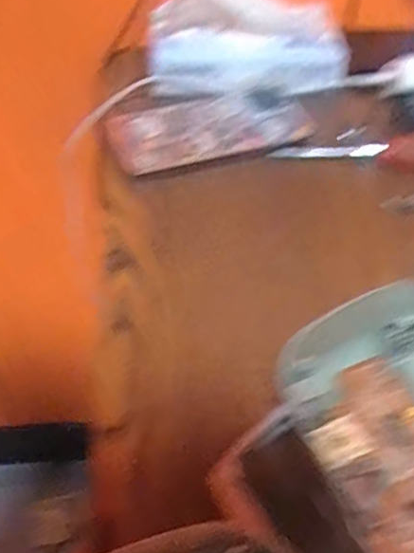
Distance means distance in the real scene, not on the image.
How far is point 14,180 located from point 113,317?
400 millimetres

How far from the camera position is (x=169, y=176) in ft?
1.50

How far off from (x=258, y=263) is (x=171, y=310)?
0.07 metres

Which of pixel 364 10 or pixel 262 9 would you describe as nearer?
pixel 262 9

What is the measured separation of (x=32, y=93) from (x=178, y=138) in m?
0.22

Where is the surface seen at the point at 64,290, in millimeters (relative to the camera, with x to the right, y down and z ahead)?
(-204, 21, 943)

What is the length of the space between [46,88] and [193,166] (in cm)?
25.5

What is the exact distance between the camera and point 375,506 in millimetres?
281

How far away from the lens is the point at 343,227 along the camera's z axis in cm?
44.1

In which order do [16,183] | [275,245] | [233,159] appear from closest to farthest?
[275,245] < [233,159] < [16,183]

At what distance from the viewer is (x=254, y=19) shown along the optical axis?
49.0cm

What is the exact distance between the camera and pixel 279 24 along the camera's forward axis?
50.0 centimetres

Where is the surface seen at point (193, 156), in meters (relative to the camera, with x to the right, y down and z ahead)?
(-0.009, -0.085, 0.470)

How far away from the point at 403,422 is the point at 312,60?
31.2 cm

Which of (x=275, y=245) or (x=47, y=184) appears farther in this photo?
(x=47, y=184)

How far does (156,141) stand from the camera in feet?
1.55

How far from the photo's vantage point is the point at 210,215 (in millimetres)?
440

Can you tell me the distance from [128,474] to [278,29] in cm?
34.9

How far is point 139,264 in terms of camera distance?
0.41 metres

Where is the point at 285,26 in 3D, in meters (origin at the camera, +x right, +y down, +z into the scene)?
(0.060, -0.188, 0.501)

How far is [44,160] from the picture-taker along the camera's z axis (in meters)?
0.73

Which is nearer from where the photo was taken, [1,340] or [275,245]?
[275,245]

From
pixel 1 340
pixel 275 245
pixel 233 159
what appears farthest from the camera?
pixel 1 340
